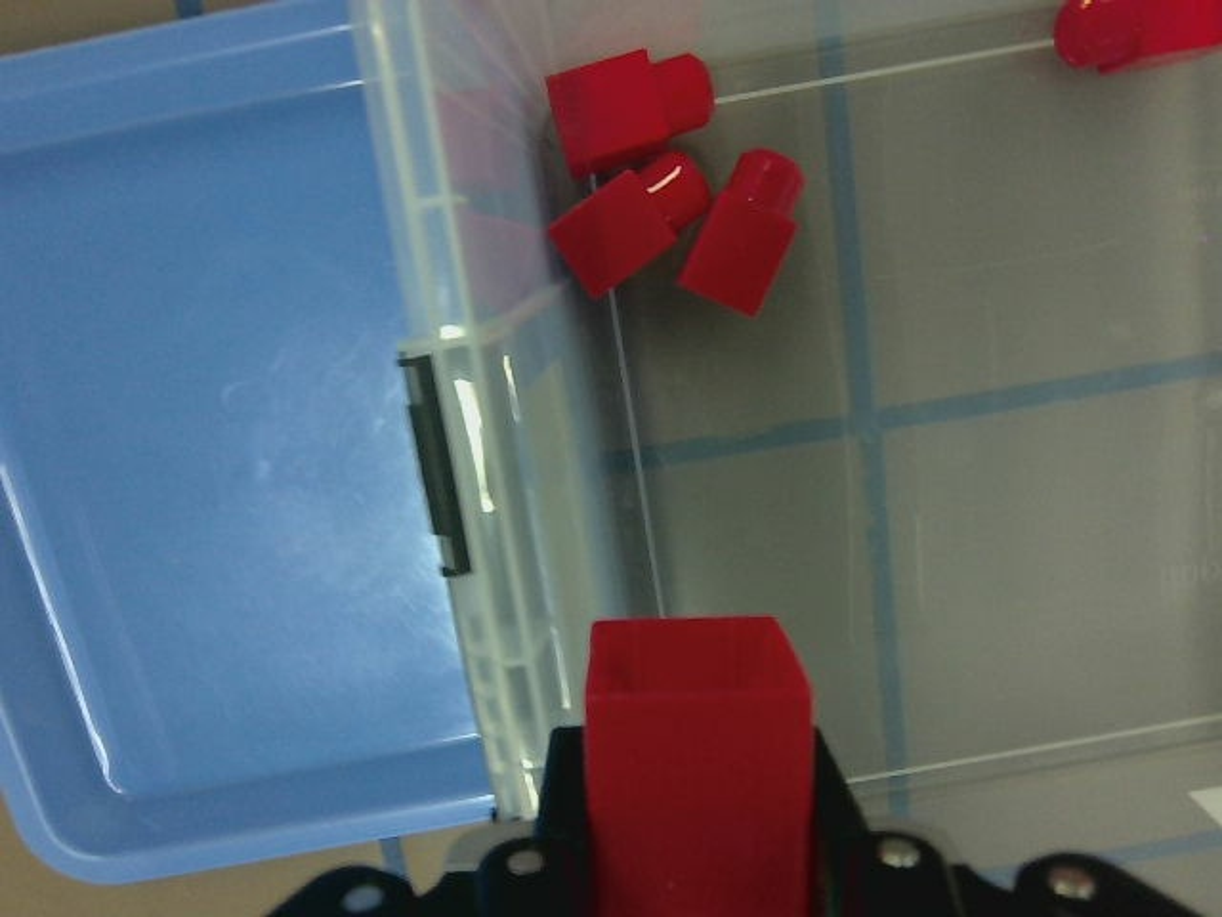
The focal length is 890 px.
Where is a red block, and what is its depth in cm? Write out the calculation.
Pixel: (697, 705)
Edge pixels: (587, 767), (812, 767)
Apparent span = 812 - 587 = 225 px
True span: about 3.1 cm
Distance = focal length * true span / apparent span = 890 * 3.1 / 225 = 12.3 cm
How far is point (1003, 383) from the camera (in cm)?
37.2
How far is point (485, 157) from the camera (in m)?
0.230
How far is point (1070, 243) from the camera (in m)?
0.359
